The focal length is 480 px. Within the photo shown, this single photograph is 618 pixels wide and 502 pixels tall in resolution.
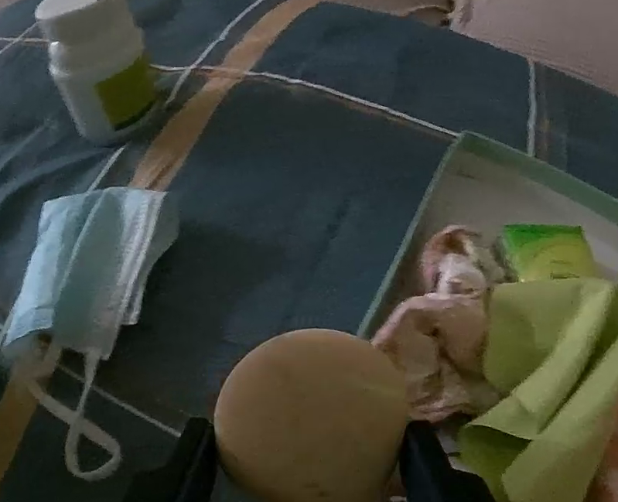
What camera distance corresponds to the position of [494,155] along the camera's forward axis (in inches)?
9.11

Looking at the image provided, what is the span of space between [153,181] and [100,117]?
5.7cm

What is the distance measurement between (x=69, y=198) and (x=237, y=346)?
0.391 feet

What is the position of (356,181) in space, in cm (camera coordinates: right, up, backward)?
(2.5, 3.6, -24.6)

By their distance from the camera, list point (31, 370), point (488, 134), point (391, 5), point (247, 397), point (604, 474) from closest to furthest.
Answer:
point (247, 397) → point (604, 474) → point (31, 370) → point (488, 134) → point (391, 5)

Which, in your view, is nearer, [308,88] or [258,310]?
[258,310]

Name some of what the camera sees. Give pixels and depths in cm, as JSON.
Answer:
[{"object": "face mask", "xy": [94, 271], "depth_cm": 19.7}, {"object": "tan sponge", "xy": [311, 425], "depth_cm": 10.4}]

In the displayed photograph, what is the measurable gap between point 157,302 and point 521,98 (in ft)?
0.892

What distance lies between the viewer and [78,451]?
0.165 metres

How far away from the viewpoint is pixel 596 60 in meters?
0.375

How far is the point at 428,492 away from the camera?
8.6cm

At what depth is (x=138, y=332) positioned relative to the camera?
0.648 ft

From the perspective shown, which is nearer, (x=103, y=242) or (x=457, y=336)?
(x=457, y=336)

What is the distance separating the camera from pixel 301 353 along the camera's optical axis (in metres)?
0.114

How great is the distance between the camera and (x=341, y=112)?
27.6 cm

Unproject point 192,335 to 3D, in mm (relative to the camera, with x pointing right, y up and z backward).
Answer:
(-50, -36, -198)

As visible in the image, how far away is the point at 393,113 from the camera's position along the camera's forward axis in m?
0.277

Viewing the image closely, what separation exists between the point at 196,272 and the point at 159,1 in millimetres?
306
